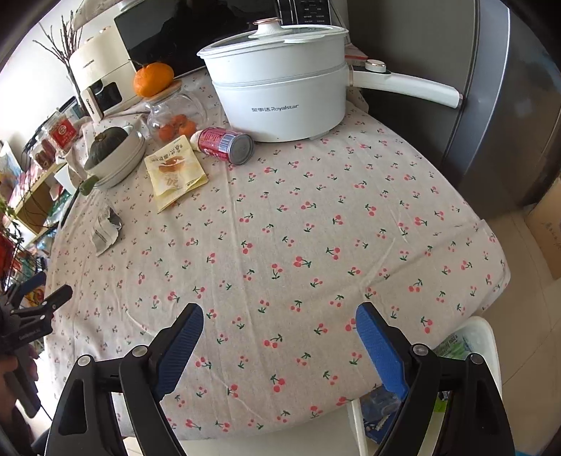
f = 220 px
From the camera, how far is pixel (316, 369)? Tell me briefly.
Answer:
16.4 cm.
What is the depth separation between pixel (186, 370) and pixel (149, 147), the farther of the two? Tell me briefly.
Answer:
The gap is 25.8 cm.
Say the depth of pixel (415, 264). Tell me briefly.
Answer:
Roughly 19.7 cm from the viewpoint.
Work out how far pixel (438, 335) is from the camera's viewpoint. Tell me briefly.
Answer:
I'd estimate 15.5 cm.
